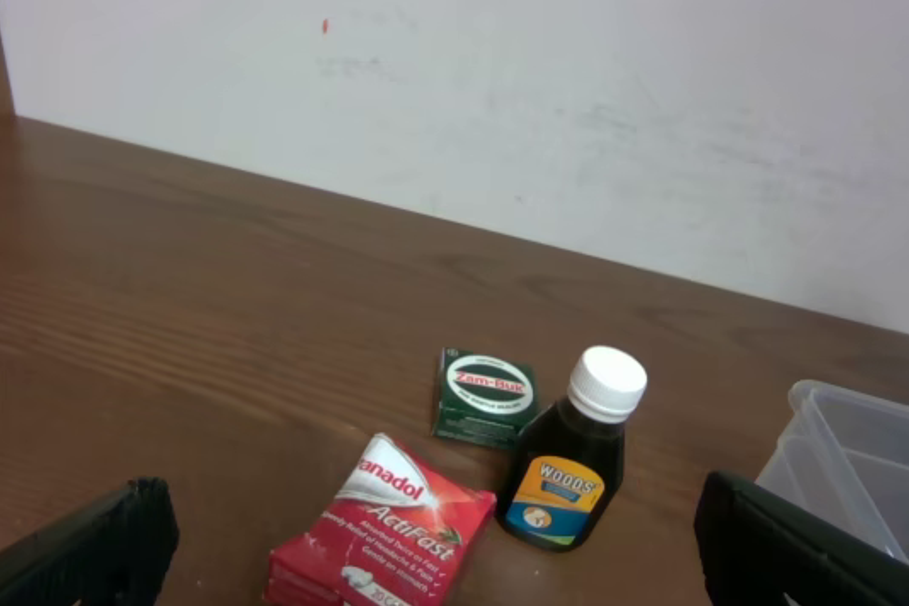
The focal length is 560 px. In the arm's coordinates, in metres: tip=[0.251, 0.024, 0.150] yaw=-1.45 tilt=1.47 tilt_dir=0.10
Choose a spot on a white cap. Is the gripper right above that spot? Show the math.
White cap: at (606, 388)
Where the gripper would land: below the image
Offset right in the image ≈ 0.091 m
Offset up in the image ≈ 0.114 m
Image right, in the arm's axes = (cos(yaw), sin(yaw)) = (cos(-1.45), sin(-1.45)) = (0.121, -0.993)
Image up, in the arm's axes = (-sin(yaw), cos(yaw)) = (0.993, 0.121)
Move = offset right × image right + offset up × image up = 0.091 × (0.121, -0.993) + 0.114 × (0.993, 0.121) = (0.124, -0.077) m
New position = tip + move = (0.251, 0.024) + (0.124, -0.077) = (0.375, -0.053) m
Distance to move = √(0.124² + (-0.077)²) = 0.146 m
Lined up (within 0.02 m)? 0.146 ≥ 0.02, so no
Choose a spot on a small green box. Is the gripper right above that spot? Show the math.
Small green box: at (489, 402)
Where the gripper would land: below the image
Offset right in the image ≈ 0.073 m
Offset up in the image ≈ 0.191 m
Image right, in the arm's axes = (cos(yaw), sin(yaw)) = (cos(-1.45), sin(-1.45)) = (0.121, -0.993)
Image up, in the arm's axes = (-sin(yaw), cos(yaw)) = (0.993, 0.121)
Move = offset right × image right + offset up × image up = 0.073 × (0.121, -0.993) + 0.191 × (0.993, 0.121) = (0.198, -0.049) m
New position = tip + move = (0.251, 0.024) + (0.198, -0.049) = (0.449, -0.025) m
Distance to move = √(0.198² + (-0.049)²) = 0.204 m
Lined up (within 0.02 m)? 0.204 ≥ 0.02, so no
